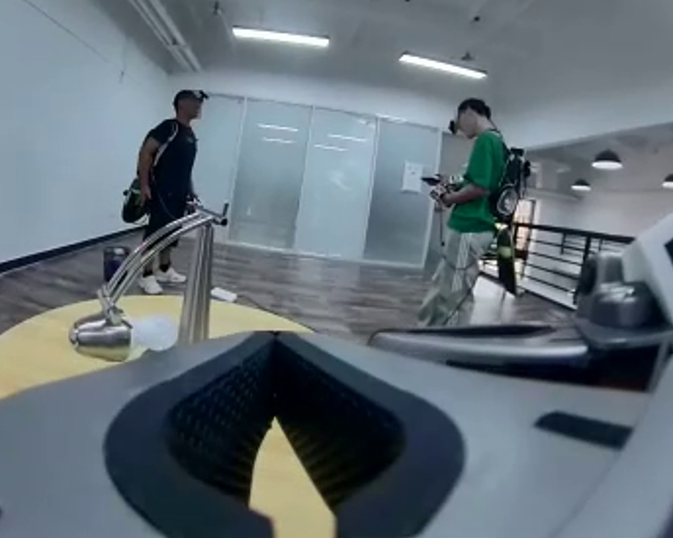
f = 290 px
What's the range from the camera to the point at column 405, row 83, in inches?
177.9
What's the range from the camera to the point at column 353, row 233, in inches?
196.0
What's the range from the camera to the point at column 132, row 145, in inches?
128.1
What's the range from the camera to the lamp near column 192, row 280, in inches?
13.5
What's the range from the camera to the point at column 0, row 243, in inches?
58.3
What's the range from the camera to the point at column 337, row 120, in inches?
176.9
